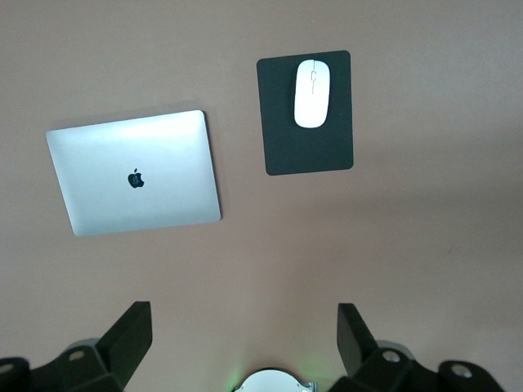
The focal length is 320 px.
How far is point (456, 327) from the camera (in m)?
0.672
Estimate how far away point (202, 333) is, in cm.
69.2
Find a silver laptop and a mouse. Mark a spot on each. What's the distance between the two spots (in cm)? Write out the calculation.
Silver laptop: pixel (140, 173), depth: about 60.2 cm
Mouse: pixel (313, 75), depth: about 53.1 cm
Difference in the image plane: about 35.5 cm
Depth difference = 60.2 - 53.1 = 7.1 cm
Straight-line distance = sqrt(difference in the image plane^2 + depth difference^2) = sqrt(35.5^2 + 7.1^2) = 36.2 cm
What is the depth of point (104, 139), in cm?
58.9
